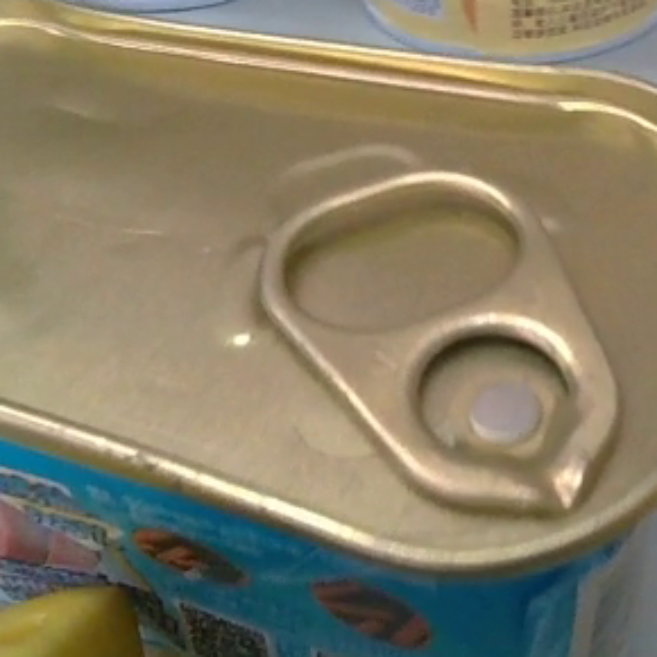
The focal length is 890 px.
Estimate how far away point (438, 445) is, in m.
0.061
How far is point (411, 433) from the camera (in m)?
0.061
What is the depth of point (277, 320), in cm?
6.8
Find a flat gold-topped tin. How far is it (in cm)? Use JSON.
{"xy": [177, 243], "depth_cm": 7.6}
